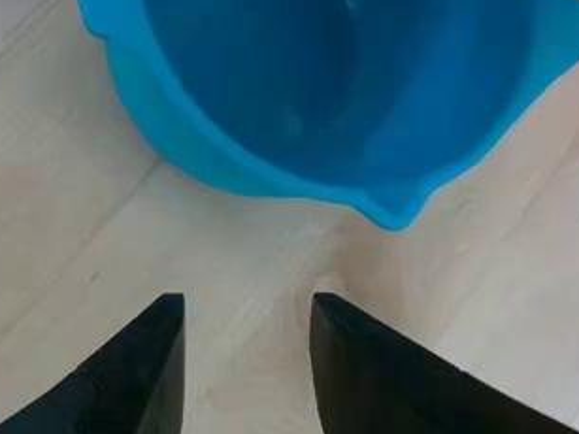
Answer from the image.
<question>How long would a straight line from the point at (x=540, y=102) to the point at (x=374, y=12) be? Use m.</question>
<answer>0.077</answer>
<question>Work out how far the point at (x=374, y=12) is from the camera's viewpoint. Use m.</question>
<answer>0.156</answer>
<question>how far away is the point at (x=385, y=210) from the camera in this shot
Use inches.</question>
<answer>4.3</answer>
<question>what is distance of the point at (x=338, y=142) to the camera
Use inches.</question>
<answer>5.9</answer>
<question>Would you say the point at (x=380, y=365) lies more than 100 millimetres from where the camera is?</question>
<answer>Nope</answer>
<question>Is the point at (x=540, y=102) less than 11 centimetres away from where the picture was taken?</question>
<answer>Nope</answer>
